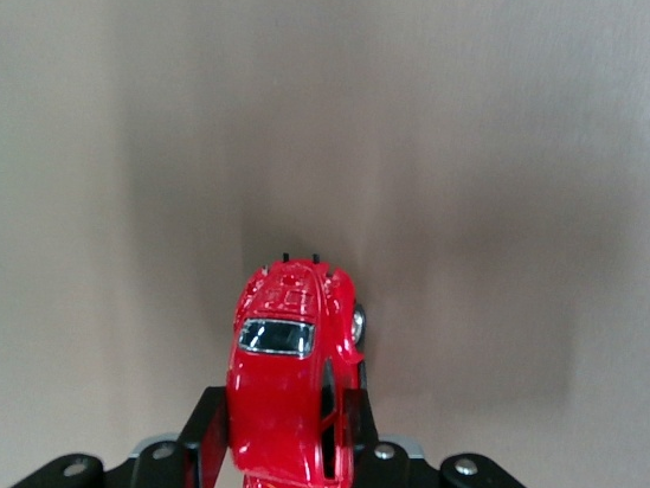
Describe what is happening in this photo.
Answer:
A toy car is held between the two black jaws of a gripper at the bottom of the view. Behind it is a plain, greyish surface with soft shadows and nothing else on it.
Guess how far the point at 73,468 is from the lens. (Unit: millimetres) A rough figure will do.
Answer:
Around 107 millimeters.
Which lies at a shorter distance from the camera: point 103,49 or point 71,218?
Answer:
Closer: point 103,49
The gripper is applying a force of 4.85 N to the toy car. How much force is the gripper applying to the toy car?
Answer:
4.85 N
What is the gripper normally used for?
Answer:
It is used for grasping and holding objects.
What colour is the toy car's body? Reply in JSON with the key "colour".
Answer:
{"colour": "red"}
